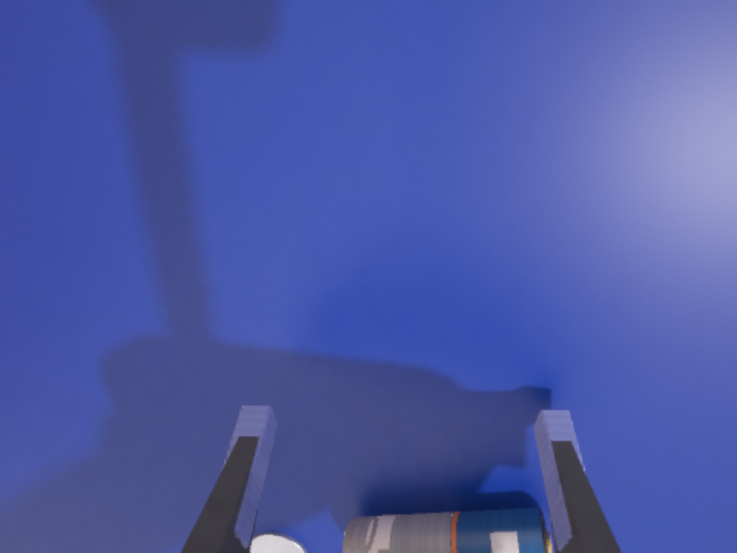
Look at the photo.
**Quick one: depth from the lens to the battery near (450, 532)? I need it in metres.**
0.151

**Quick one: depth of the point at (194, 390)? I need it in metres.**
0.171

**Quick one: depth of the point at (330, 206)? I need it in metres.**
0.128

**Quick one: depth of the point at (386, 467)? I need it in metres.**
0.164

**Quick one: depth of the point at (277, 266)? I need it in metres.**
0.140

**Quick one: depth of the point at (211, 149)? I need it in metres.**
0.130

